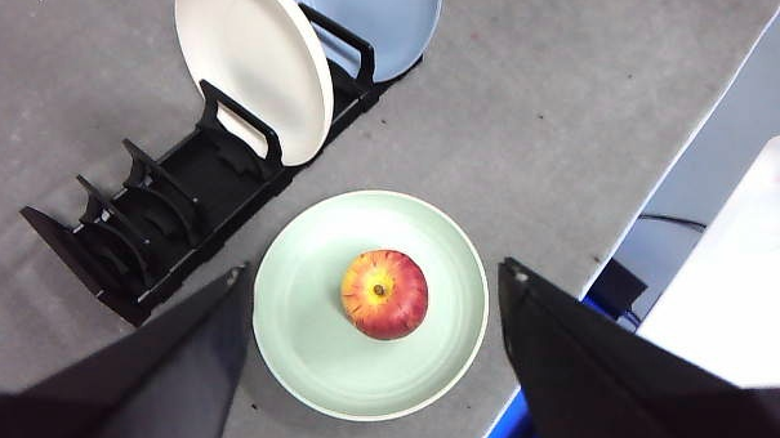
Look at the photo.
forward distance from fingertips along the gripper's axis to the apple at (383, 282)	0.280 m
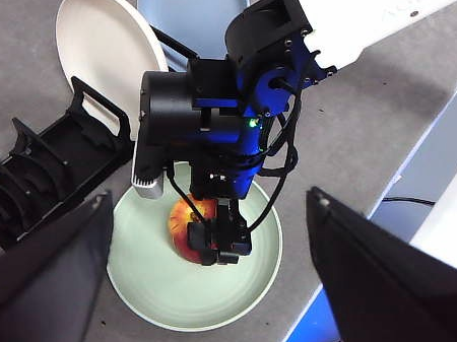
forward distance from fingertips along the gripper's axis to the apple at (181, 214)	0.334 m
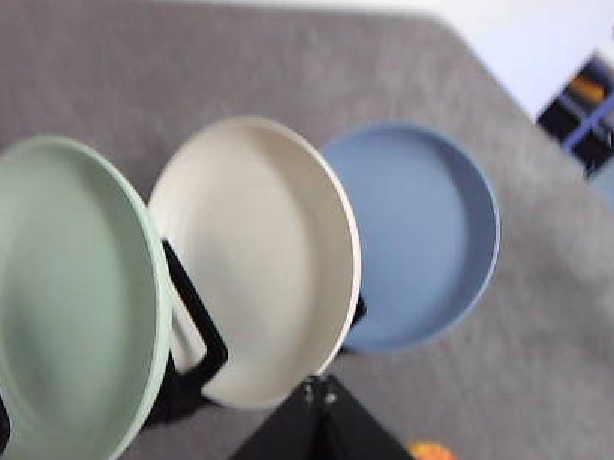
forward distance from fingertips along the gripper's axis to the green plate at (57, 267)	0.266 m
